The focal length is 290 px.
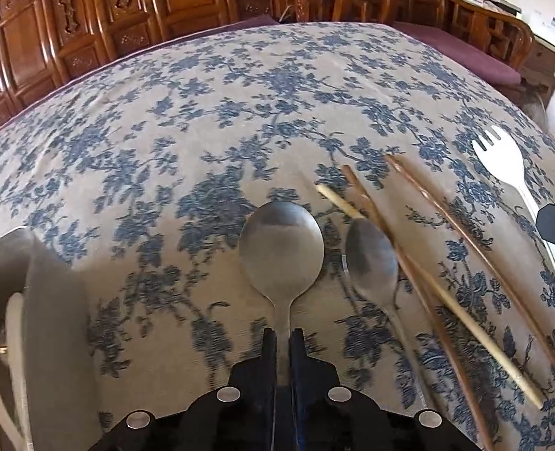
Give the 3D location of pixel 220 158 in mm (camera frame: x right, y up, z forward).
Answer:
(-42, 50, 210)

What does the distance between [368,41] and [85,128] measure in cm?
43.8

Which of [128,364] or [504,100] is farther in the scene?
[504,100]

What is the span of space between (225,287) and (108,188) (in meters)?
0.139

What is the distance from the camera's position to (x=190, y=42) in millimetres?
438

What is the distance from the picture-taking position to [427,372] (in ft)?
0.367

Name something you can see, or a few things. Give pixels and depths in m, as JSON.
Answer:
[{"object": "small metal spoon", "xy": [372, 265], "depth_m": 0.141}, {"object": "grey utensil tray", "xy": [51, 322], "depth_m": 0.100}, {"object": "large metal spoon", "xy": [281, 255], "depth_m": 0.150}, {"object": "tabletop", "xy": [199, 100], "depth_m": 0.277}, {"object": "cream plastic fork", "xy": [506, 161], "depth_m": 0.118}]

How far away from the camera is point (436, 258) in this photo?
0.491 feet

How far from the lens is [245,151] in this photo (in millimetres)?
214

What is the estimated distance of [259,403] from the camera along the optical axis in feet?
0.234

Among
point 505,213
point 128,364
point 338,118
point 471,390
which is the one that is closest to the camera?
point 471,390

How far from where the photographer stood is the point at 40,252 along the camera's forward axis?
109mm

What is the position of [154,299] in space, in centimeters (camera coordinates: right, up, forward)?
(-6.7, -3.8, 14.4)

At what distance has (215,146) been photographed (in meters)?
0.221

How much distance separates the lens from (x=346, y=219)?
0.557ft

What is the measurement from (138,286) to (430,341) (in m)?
0.159

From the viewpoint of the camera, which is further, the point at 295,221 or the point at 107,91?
the point at 107,91

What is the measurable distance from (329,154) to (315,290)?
0.357ft
